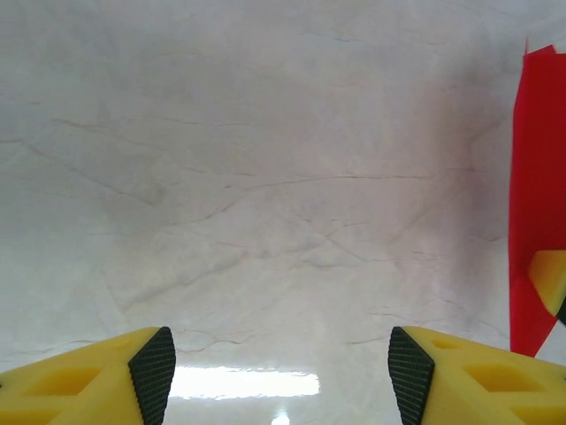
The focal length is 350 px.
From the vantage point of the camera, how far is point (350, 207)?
0.676 ft

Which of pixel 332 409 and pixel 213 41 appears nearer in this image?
pixel 213 41

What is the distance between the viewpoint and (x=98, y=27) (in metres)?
0.158

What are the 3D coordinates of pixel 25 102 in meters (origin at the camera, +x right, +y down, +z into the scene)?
(-0.109, -0.048, 0.148)

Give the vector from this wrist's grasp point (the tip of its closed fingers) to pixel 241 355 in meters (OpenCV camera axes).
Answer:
(-0.020, 0.040, 0.090)

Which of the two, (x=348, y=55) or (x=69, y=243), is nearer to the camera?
(x=69, y=243)

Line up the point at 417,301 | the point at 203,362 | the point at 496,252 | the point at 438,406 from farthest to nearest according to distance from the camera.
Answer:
1. the point at 496,252
2. the point at 417,301
3. the point at 203,362
4. the point at 438,406

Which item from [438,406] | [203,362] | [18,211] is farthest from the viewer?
[203,362]

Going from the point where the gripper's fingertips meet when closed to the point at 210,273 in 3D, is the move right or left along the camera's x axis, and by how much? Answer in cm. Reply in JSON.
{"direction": "left", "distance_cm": 3.5}

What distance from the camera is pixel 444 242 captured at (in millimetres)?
232

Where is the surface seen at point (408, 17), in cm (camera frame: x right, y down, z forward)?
(8.3, -12.5, 22.0)

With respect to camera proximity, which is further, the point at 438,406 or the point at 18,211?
the point at 18,211

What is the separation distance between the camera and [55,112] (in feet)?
0.500

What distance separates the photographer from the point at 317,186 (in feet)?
0.650

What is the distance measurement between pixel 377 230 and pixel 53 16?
0.197m

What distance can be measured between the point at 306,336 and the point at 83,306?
11.5 cm

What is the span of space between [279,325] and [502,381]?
0.131 meters

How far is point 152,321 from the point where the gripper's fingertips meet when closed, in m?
0.098

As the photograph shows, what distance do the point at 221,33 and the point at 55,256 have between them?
5.29 inches

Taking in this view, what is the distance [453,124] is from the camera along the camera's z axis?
9.20 inches

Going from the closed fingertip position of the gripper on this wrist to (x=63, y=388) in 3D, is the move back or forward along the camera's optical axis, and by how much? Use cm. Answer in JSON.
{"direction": "back", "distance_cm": 2.2}

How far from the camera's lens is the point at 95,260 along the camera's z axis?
15.8 centimetres

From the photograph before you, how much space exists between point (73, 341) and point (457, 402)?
0.518ft

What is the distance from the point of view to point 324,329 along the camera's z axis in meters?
0.200

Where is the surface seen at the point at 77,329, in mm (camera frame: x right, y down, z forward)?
(-91, 53, 156)

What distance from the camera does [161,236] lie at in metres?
0.169

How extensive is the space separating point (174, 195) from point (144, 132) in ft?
0.108
